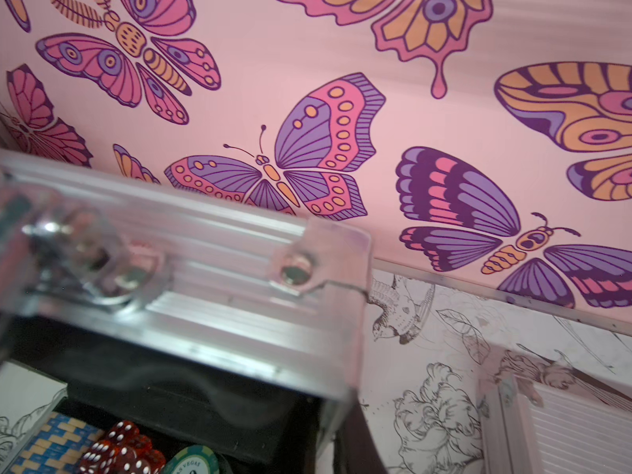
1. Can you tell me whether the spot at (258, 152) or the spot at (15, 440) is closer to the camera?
spot at (15, 440)
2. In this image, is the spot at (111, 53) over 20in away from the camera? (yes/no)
No.
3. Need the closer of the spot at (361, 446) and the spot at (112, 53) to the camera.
spot at (361, 446)
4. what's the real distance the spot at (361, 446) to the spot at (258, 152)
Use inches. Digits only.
13.1
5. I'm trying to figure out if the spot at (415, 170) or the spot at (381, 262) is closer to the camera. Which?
spot at (415, 170)
